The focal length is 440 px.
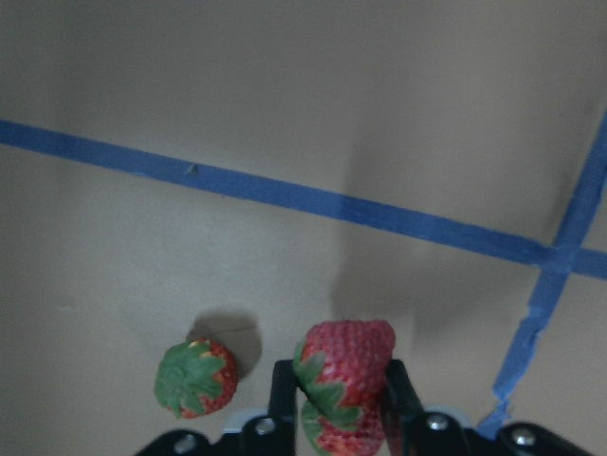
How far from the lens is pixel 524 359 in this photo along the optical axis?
17.1 centimetres

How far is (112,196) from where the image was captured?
0.571 ft

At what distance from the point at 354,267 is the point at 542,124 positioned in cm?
8.1

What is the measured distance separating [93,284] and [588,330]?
0.651ft

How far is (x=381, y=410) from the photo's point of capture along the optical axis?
0.15 meters

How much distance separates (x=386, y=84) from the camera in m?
0.15

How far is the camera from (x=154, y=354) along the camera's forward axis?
19.5cm

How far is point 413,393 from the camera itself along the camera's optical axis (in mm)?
132

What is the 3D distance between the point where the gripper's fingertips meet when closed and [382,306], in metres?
0.04

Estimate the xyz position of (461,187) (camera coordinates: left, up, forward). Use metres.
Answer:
(-0.055, 0.015, 0.155)

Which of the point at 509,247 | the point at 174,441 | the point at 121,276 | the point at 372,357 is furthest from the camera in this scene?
the point at 121,276

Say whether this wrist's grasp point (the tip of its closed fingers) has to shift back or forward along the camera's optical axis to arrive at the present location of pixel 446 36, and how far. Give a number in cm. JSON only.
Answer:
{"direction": "back", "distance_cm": 1.9}

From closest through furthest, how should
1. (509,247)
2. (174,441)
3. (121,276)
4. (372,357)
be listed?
(174,441)
(372,357)
(509,247)
(121,276)

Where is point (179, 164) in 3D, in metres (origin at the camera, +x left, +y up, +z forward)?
(0.047, 0.025, 0.166)

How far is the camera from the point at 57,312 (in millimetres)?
195

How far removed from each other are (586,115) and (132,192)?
16.3 cm

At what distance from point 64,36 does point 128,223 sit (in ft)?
0.23

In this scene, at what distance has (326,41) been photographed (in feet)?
0.48

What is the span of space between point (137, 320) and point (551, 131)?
17.6 centimetres

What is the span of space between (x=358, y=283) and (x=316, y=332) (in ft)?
0.11

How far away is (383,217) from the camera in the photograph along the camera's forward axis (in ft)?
0.53

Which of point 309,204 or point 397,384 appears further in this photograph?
point 309,204

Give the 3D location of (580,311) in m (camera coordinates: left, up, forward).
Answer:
(-0.102, -0.030, 0.162)

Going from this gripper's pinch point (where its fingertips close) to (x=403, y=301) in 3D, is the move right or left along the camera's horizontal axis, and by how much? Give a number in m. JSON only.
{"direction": "right", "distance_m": 0.026}

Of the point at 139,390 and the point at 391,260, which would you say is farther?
the point at 139,390

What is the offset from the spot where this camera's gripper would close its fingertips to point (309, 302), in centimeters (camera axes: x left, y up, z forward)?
(1.0, 2.9, 1.6)

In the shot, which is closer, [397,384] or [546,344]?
[397,384]
